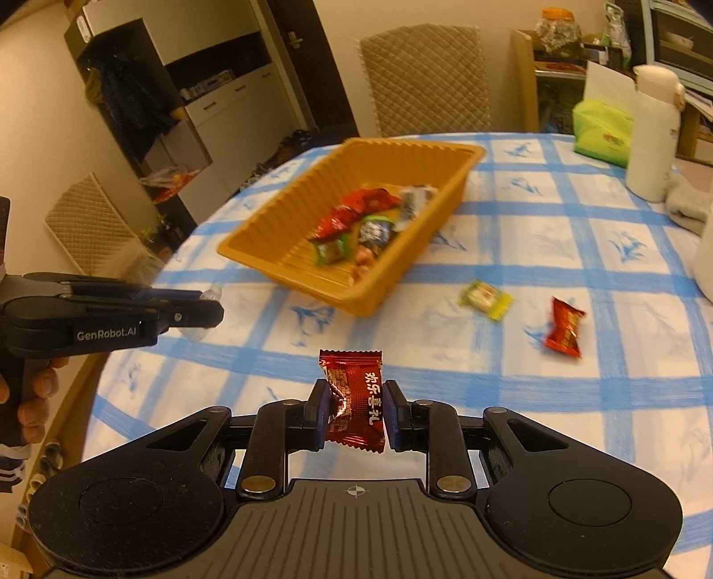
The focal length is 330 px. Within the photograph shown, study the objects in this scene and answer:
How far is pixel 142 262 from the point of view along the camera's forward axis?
4.815ft

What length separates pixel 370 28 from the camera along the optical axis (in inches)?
38.09

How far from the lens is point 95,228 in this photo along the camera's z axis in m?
1.48

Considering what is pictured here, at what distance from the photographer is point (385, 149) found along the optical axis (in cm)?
42.9

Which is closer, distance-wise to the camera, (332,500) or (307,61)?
(332,500)

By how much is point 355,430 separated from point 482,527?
9.7 centimetres

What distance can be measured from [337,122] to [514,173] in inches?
119.51

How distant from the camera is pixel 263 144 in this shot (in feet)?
8.29

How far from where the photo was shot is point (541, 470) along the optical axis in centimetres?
5.6

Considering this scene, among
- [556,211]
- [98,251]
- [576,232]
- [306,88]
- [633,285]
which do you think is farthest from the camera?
[306,88]

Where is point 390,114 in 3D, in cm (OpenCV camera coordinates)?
(12.5, -70.5, 106.2)

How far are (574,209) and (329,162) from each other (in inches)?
13.02

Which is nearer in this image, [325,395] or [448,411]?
[448,411]

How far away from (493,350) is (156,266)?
1.74 metres

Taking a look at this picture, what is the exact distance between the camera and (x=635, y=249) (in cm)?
26.4

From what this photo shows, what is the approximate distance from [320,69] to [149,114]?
1651 mm

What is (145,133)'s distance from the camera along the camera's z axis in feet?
5.54

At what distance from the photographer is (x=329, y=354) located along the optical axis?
0.15m

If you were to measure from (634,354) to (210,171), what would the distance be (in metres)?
2.49

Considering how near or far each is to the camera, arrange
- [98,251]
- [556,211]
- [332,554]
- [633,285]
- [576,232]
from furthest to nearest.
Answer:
[98,251] > [556,211] > [576,232] > [633,285] > [332,554]

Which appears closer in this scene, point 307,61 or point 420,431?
point 420,431

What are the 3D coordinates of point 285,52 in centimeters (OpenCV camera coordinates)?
(-66.4, -239.9, 240.2)

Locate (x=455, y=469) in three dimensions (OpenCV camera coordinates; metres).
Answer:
(0.021, 0.034, 0.062)
